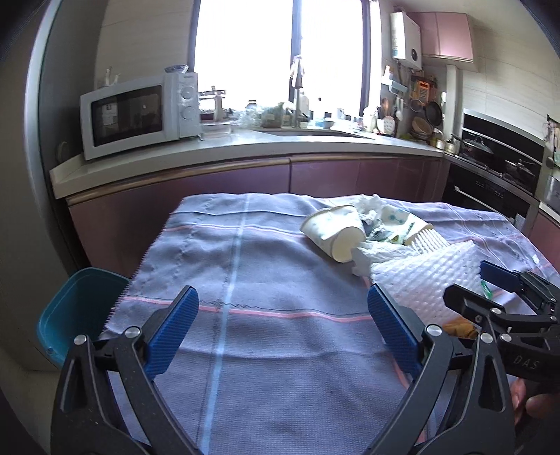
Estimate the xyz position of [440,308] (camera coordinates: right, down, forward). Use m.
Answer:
(0.139, 0.072, 0.141)

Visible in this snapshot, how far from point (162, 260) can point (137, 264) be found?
1.470 feet

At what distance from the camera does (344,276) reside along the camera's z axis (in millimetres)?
251

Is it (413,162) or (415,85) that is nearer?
(413,162)

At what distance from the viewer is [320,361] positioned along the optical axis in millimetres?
155

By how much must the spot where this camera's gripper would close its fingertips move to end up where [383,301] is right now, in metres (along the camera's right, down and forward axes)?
(0.050, 0.002, -0.038)

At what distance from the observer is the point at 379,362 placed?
150 millimetres

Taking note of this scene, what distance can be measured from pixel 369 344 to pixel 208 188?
554 millimetres

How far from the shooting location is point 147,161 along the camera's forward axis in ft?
1.518

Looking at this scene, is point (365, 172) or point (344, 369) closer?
point (344, 369)

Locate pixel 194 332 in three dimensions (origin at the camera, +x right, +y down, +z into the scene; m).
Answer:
(-0.082, 0.099, 0.171)

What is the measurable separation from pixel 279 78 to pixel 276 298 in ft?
4.534

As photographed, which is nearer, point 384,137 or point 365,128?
point 384,137

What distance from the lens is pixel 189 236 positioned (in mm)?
297

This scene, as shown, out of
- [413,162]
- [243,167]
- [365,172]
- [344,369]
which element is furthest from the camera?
[413,162]

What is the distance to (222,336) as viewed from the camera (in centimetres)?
17.2

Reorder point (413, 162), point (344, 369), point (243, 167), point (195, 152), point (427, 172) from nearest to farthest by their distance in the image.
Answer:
point (344, 369) < point (195, 152) < point (243, 167) < point (413, 162) < point (427, 172)

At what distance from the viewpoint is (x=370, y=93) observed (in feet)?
4.887

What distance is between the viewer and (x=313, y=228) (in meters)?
0.299

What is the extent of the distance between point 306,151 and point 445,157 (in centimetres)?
130.3

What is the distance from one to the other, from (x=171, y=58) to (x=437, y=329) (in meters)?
1.247

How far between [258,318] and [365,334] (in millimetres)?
106

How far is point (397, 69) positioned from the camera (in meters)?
1.309

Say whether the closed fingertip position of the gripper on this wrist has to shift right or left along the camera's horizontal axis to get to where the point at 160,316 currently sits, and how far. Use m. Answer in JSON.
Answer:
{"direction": "left", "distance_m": 0.054}

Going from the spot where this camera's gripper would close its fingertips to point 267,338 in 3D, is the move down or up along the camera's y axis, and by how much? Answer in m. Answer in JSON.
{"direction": "down", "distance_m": 0.066}

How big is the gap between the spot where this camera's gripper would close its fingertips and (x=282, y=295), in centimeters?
9.9

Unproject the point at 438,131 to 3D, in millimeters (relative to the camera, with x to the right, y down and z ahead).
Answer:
(1455, -881, 1471)
